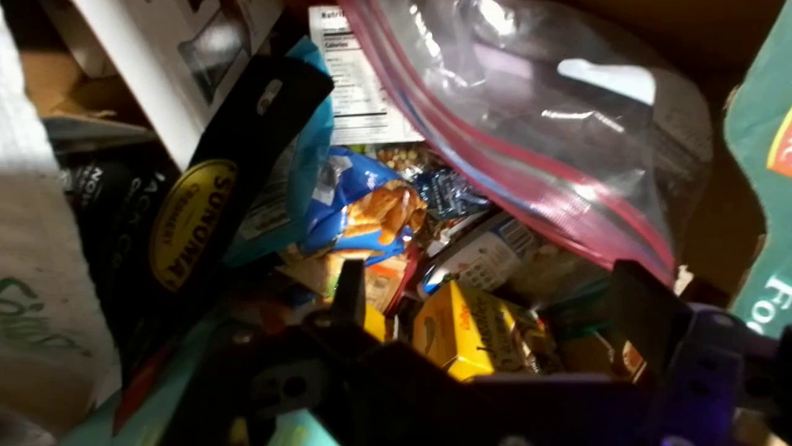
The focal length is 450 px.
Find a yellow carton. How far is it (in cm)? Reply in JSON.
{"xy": [451, 334], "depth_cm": 39.8}
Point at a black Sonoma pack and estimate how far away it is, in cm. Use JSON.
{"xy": [198, 217], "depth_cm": 29.5}
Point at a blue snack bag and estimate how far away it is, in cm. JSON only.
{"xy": [327, 205], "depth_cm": 36.8}
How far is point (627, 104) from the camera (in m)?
0.248
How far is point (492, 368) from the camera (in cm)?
37.5
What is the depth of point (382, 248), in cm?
40.9
